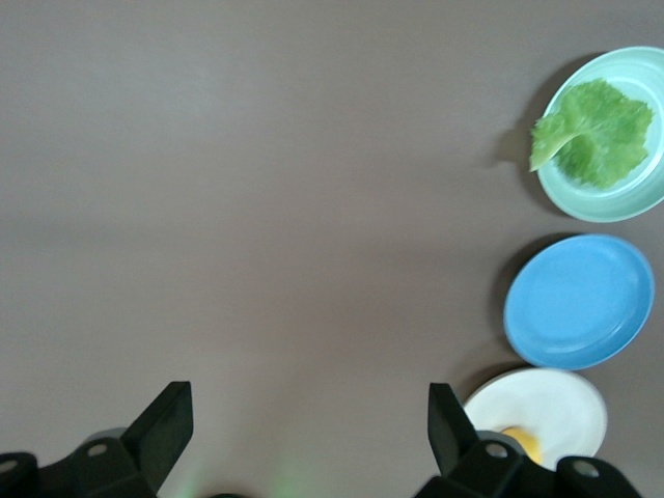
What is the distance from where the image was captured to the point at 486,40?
0.462 meters

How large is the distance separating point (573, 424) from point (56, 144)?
32.30 inches

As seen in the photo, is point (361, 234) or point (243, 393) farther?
point (243, 393)

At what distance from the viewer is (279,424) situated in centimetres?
61.6

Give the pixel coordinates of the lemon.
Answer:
(522, 441)

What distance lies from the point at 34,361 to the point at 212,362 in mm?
257

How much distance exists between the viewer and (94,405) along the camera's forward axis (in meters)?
0.601

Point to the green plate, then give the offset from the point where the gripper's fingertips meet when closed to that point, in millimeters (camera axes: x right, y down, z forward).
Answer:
(621,206), offset (372, -121, 339)

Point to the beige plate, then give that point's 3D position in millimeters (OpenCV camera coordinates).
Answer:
(566,399), at (347, 219, 597)

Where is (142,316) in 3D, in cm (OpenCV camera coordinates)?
(-26.9, 8.9, 55.8)

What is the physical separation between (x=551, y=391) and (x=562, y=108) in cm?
39.9

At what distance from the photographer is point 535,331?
56.2 cm

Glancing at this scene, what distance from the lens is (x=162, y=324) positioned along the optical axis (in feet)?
1.844

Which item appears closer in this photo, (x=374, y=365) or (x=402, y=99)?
(x=402, y=99)

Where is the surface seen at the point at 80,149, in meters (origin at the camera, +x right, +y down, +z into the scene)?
(-0.314, -0.128, 0.491)

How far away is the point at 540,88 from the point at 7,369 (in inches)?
32.15

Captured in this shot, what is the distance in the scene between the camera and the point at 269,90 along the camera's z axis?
47.4 centimetres

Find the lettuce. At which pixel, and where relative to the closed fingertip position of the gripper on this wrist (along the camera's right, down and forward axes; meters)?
(598, 129), offset (0.317, -0.207, 0.301)

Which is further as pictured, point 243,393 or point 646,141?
point 243,393

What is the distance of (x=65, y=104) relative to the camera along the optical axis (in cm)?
47.5

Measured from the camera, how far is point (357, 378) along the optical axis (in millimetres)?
593
